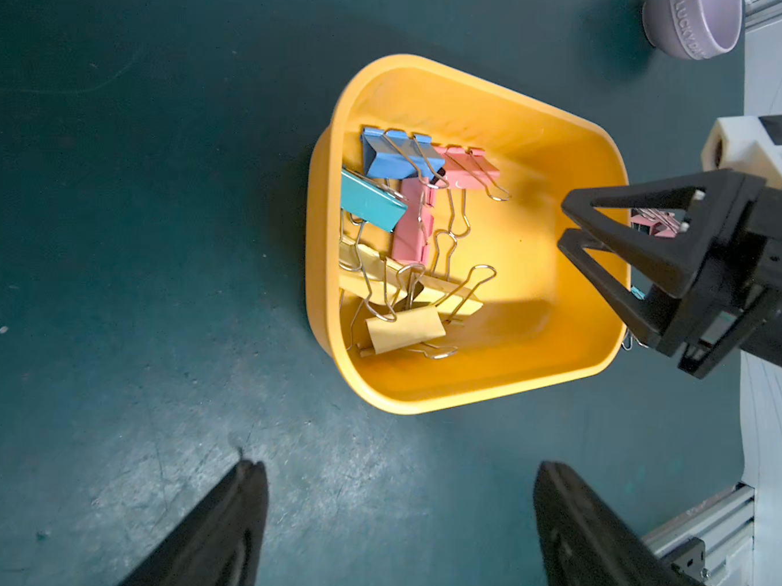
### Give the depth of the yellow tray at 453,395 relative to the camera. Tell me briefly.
I'd say 19.2 centimeters.

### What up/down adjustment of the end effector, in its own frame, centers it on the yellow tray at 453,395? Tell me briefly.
You'd move 5.2 centimeters down.

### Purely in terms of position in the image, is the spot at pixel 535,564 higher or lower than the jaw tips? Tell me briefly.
The spot at pixel 535,564 is lower in the image.

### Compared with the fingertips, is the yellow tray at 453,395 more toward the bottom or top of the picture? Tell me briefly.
The yellow tray at 453,395 is closer to the top edge than the fingertips.

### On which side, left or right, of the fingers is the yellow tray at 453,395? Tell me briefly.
I'm going with right.

